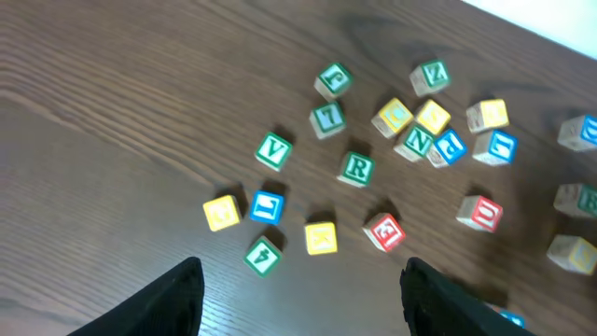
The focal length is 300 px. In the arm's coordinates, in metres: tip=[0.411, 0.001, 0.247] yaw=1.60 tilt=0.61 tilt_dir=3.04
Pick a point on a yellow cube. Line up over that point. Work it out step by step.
Yellow cube: at (220, 209)
Going straight down, the gripper lands at: (277, 229)
Offset right in the picture ≈ -0.060 m
Offset up in the picture ≈ 0.022 m
Picture right, in the arm's axes = (cos(yaw), sin(yaw)) = (cos(1.60), sin(1.60)) = (-0.029, 1.000)
Picture up, in the arm's axes = (-sin(yaw), cos(yaw)) = (-1.000, -0.029)
Move = offset right × picture right + offset up × picture up = -0.060 × (-0.029, 1.000) + 0.022 × (-1.000, -0.029) = (-0.020, -0.061) m
Goal = tip + move = (0.411, 0.001) + (-0.020, -0.061) = (0.391, -0.060) m
Distance to move = √((-0.020)² + (-0.061)²) = 0.064 m
Lined up to begin with (within 0.02 m)? 0.064 ≥ 0.02, so no
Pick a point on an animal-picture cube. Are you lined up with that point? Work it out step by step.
Animal-picture cube: at (390, 120)
Going straight down, the gripper lands at: (277, 229)
Offset right in the picture ≈ 0.123 m
Offset up in the picture ≈ 0.122 m
Picture right, in the arm's axes = (cos(yaw), sin(yaw)) = (cos(1.60), sin(1.60)) = (-0.029, 1.000)
Picture up, in the arm's axes = (-sin(yaw), cos(yaw)) = (-1.000, -0.029)
Move = offset right × picture right + offset up × picture up = 0.123 × (-0.029, 1.000) + 0.122 × (-1.000, -0.029) = (-0.126, 0.119) m
Goal = tip + move = (0.411, 0.001) + (-0.126, 0.119) = (0.285, 0.120) m
Distance to move = √((-0.126)² + 0.119²) = 0.173 m
Lined up (within 0.02 m)? 0.173 ≥ 0.02, so no
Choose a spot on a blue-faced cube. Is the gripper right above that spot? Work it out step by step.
Blue-faced cube: at (496, 145)
Going straight down, the gripper lands at: (277, 229)
Offset right in the picture ≈ 0.247 m
Offset up in the picture ≈ 0.099 m
Picture right, in the arm's axes = (cos(yaw), sin(yaw)) = (cos(1.60), sin(1.60)) = (-0.029, 1.000)
Picture up, in the arm's axes = (-sin(yaw), cos(yaw)) = (-1.000, -0.029)
Move = offset right × picture right + offset up × picture up = 0.247 × (-0.029, 1.000) + 0.099 × (-1.000, -0.029) = (-0.106, 0.244) m
Goal = tip + move = (0.411, 0.001) + (-0.106, 0.244) = (0.305, 0.245) m
Distance to move = √((-0.106)² + 0.244²) = 0.266 m
Lined up (within 0.02 m)? 0.266 ≥ 0.02, so no
